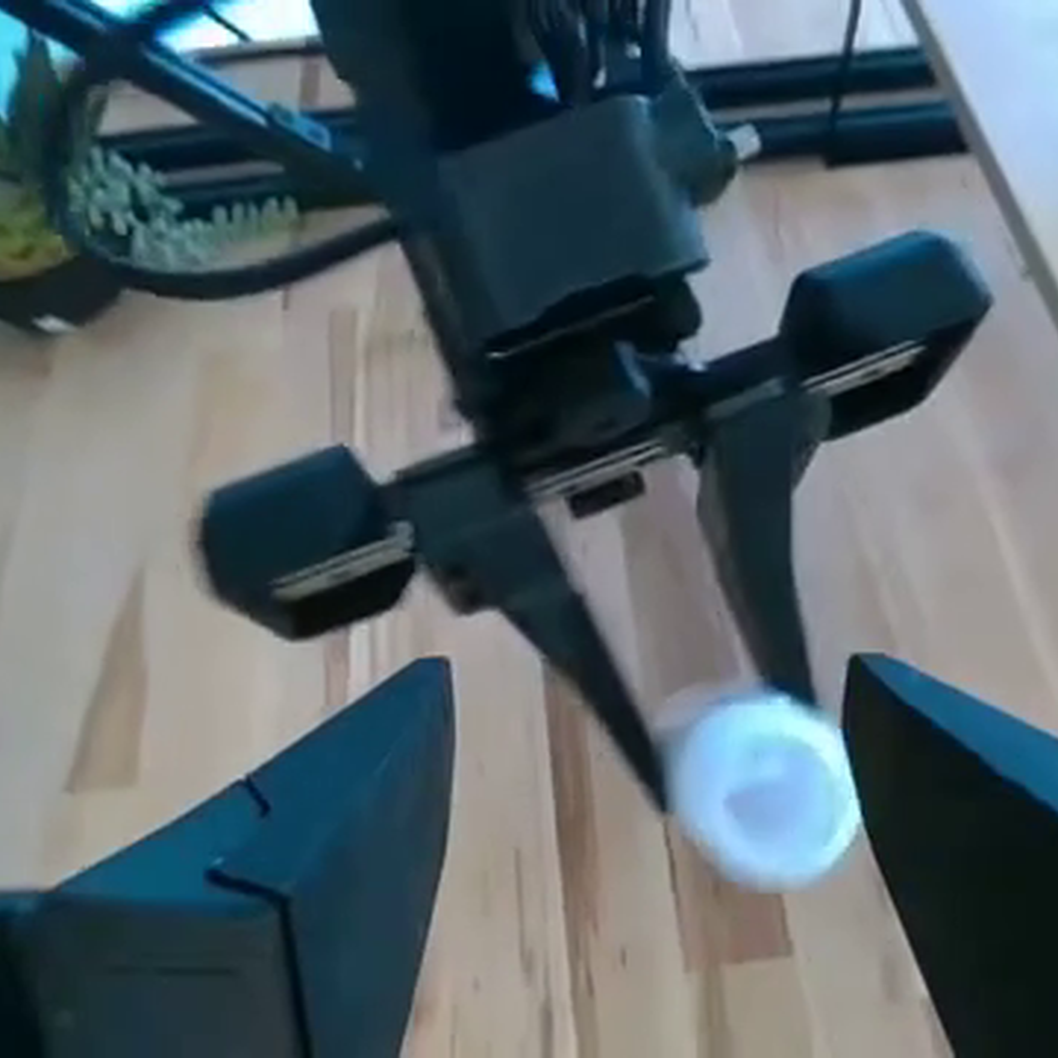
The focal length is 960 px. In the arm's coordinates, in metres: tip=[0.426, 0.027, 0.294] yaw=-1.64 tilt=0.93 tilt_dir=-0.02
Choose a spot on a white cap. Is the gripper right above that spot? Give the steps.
White cap: at (762, 789)
Where the gripper would land: (653, 1004)
Error right in the image ≈ 0.021 m
Error up in the image ≈ 0.016 m
Image right, in the arm's axes = (cos(yaw), sin(yaw)) = (cos(-1.64), sin(-1.64)) = (-0.069, -0.998)
Image up, in the arm's axes = (-sin(yaw), cos(yaw)) = (0.998, -0.069)
Move = error right · image right + error up · image up = 0.021 · (-0.069, -0.998) + 0.016 · (0.998, -0.069) = (0.015, -0.022) m
Goal = tip + move = (0.426, 0.027) + (0.015, -0.022) = (0.441, 0.005) m
Distance to move = √(0.015² + (-0.022)²) = 0.027 m
Lined up (within 0.02 m)? 0.027 ≥ 0.02, so no
